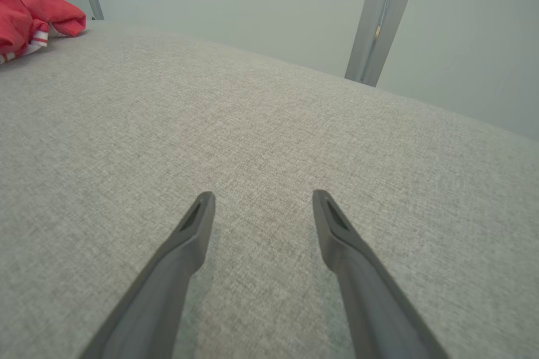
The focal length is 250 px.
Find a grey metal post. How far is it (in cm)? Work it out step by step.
Position in the image: (374, 39)
Edge pixels: (356, 33), (391, 43)
Apparent size = √((391 - 356)² + (43 - 33)²) = 36 px
Real size ≈ 7.2 cm
Depth = focal length × real size / apparent size = 250 × 7.2 / 36 = 50.0 cm
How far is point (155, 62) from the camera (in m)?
0.265
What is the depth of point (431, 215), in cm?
12.7
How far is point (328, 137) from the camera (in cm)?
17.2
